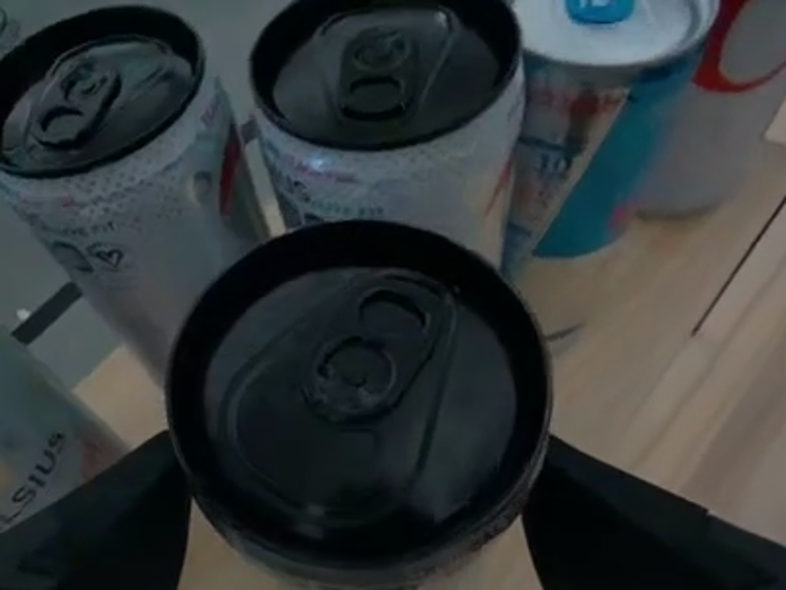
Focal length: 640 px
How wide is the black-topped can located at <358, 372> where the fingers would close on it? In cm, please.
5.2 centimeters
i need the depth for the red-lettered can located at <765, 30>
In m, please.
0.197 meters
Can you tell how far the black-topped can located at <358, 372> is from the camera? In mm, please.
85 millimeters
